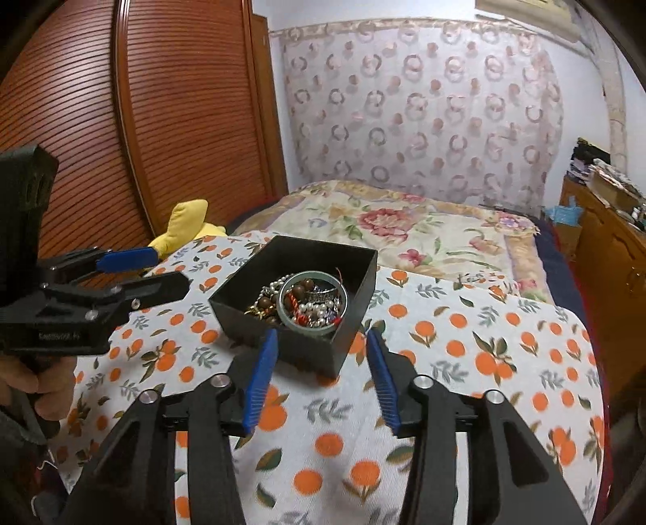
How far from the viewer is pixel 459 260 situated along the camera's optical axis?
779 millimetres

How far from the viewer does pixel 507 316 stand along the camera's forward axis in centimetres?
22.8

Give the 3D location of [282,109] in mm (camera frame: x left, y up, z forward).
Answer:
(348, 1462, 1870)

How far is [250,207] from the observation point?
1220 mm

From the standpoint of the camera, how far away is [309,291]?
254 mm

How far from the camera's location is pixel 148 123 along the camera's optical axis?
592mm

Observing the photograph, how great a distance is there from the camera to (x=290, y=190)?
7.899 feet

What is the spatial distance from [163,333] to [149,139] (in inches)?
30.21

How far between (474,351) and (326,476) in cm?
17.7

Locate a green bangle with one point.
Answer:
(311,326)

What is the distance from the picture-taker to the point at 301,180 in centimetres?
229.6

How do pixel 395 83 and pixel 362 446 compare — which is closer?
pixel 362 446

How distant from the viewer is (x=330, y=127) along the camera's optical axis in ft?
6.117

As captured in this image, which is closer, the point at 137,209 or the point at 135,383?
the point at 135,383

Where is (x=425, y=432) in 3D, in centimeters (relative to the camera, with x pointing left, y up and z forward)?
(-2.9, -4.5, 5.5)

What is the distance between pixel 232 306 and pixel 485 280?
63.2 cm

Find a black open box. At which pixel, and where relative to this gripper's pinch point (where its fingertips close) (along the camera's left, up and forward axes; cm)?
(307, 351), offset (1.2, -2.6, 6.0)

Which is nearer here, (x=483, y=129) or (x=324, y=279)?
(x=324, y=279)

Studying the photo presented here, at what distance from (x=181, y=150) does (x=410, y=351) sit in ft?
3.265
